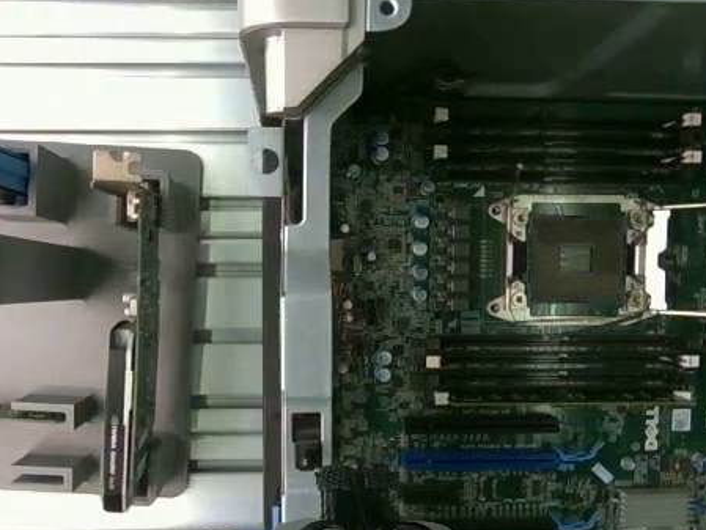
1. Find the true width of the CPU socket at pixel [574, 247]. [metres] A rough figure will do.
0.08 meters.
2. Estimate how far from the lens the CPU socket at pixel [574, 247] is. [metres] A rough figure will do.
0.36 meters.
